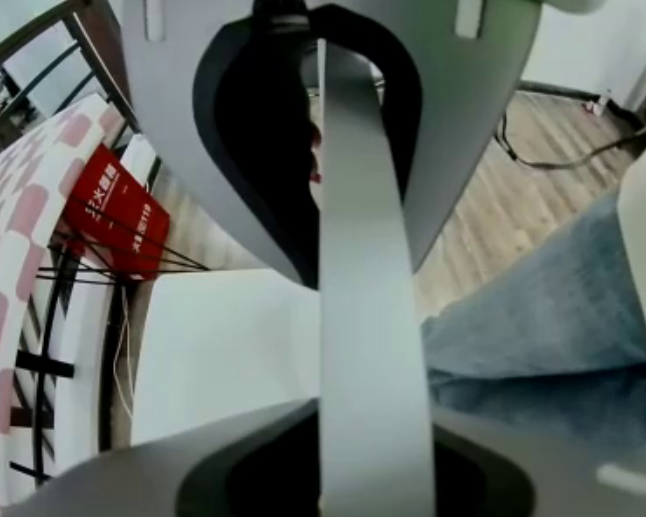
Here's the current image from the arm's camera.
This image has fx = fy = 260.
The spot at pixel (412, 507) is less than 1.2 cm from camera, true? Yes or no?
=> no
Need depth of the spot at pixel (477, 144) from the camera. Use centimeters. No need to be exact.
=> 7 cm
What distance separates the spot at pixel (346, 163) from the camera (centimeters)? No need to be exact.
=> 6 cm
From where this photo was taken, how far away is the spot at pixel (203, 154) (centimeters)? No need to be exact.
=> 8 cm
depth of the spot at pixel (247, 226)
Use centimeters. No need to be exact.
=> 10 cm
